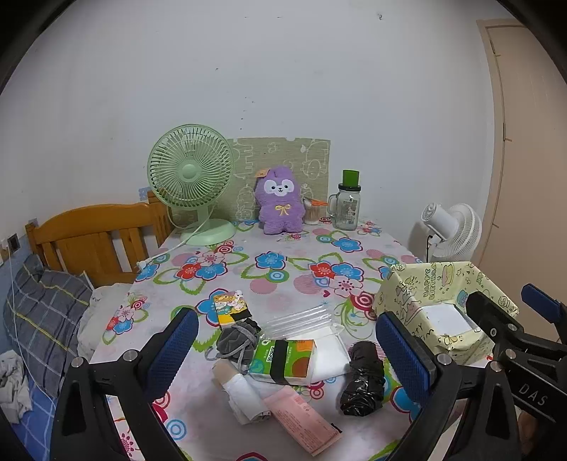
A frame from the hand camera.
Input: If you slide a sheet of paper up over the printed photo from its bottom edge, which of the purple plush or the pink packet near column 294, row 413 gets hidden first?
Output: the pink packet
Input: Which way does the white cloth near column 105, row 301 travel if it's shoved outward, away from the photo's middle, left or right?
Output: left
